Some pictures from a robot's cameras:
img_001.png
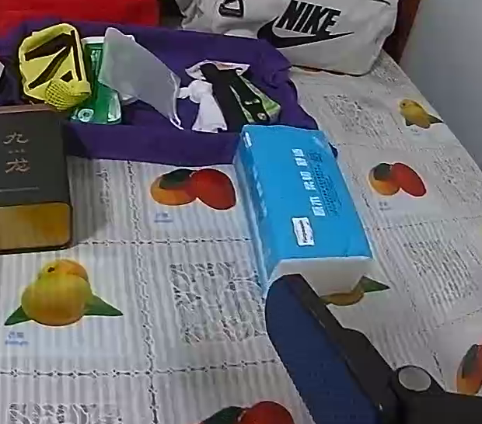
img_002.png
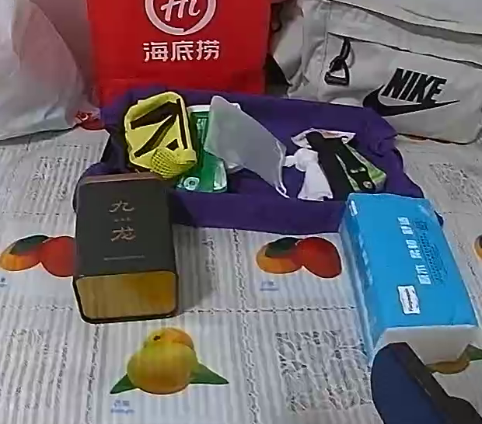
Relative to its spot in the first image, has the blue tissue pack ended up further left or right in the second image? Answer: Right
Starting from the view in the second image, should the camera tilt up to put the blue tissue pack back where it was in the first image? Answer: No
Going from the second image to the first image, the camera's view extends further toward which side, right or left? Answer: Right
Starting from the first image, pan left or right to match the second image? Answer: Left
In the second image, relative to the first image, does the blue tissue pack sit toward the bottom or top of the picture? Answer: Bottom
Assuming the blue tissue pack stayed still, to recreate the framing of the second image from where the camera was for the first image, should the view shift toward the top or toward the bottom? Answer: Toward the top
